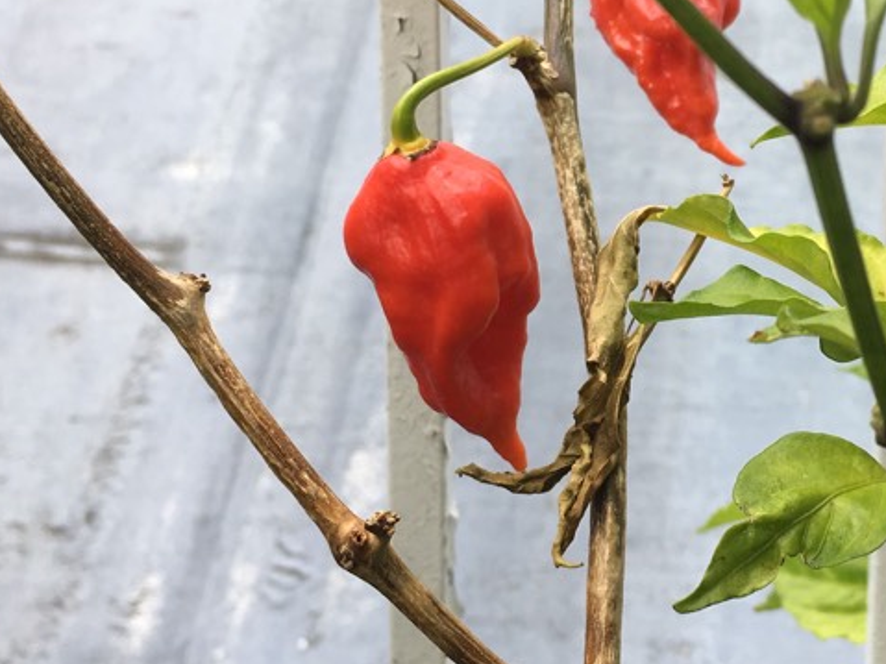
farther item, the bare twig at pixel [211, 357] vs the green pepper stem at pixel [883, 363] = bare twig
the pepper stalk attachment at pixel [439, 82] range from camera (meters) = 0.47
lens-to-point [866, 504] distance (meters) = 0.45
sensor-to-point [439, 267] distance (meters) = 0.48
